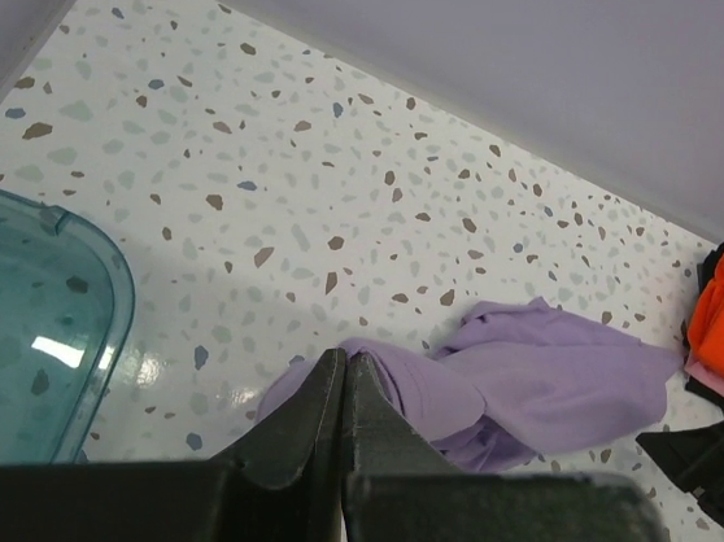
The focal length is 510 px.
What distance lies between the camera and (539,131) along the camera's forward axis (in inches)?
26.87

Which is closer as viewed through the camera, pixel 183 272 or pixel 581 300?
pixel 183 272

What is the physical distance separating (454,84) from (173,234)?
40.0 cm

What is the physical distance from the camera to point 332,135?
0.590 metres

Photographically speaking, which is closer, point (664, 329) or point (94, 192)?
point (94, 192)

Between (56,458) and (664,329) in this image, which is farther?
(664,329)

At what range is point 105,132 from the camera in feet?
1.648

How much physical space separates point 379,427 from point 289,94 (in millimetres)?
559

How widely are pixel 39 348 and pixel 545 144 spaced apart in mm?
635

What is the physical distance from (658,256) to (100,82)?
28.95 inches

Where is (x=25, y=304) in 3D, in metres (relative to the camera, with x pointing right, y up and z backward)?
(-0.284, -0.028, -0.430)

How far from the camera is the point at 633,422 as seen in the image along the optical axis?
1.795 feet

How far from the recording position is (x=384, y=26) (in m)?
0.603

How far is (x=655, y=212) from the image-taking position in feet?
2.421

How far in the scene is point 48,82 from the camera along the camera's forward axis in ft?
1.643

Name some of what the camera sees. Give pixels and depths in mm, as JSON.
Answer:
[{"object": "teal tub", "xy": [30, 287], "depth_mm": 435}]

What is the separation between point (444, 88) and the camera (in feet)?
2.161

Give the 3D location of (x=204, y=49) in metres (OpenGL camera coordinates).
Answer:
(-0.177, 0.248, -0.572)
